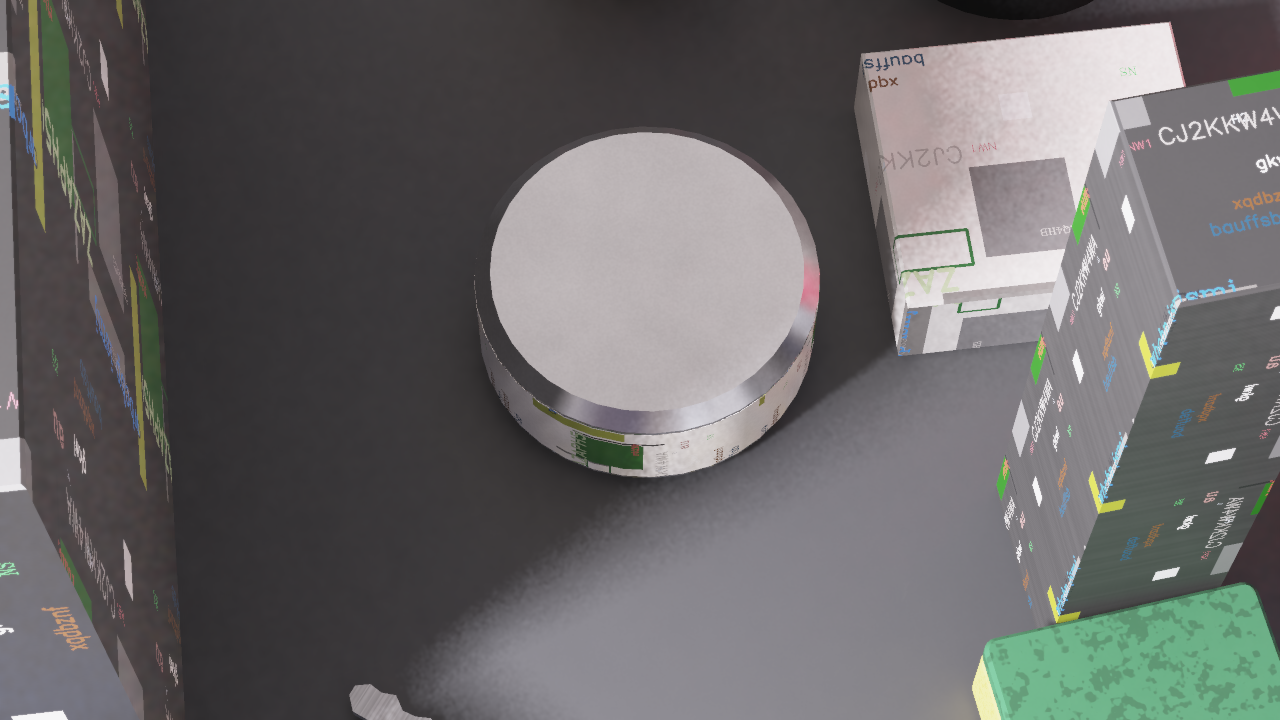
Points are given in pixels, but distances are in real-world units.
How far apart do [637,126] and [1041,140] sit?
0.108 metres

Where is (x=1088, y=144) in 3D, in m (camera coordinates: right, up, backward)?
(0.113, 0.054, -0.719)

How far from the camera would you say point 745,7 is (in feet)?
2.527

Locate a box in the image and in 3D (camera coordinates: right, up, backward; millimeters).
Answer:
(989, 170), at (88, 48, -716)

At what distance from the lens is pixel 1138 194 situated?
531mm

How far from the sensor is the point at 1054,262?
70.4cm

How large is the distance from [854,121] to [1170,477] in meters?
0.188

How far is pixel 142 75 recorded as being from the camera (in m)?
0.743

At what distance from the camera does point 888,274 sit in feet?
2.382

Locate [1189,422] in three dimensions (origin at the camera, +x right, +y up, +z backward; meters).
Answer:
(0.111, -0.013, -0.572)

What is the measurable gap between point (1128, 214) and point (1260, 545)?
0.188 m

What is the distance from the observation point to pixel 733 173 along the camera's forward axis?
0.708m

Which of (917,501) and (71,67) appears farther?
(917,501)

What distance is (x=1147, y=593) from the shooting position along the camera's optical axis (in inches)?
26.12

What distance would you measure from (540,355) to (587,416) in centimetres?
1.9

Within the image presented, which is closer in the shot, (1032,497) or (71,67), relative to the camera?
(71,67)

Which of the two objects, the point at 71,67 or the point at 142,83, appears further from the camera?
the point at 142,83

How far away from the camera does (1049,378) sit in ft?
2.064
